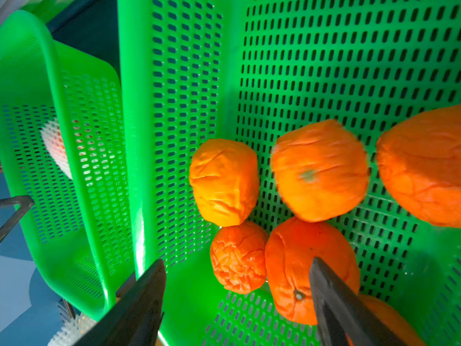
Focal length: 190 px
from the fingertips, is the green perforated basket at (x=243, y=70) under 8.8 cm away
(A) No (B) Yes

(A)

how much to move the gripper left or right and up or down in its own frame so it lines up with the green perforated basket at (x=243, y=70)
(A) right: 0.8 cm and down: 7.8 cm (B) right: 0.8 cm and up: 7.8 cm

(B)

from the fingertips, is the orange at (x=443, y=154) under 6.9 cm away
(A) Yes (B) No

(B)

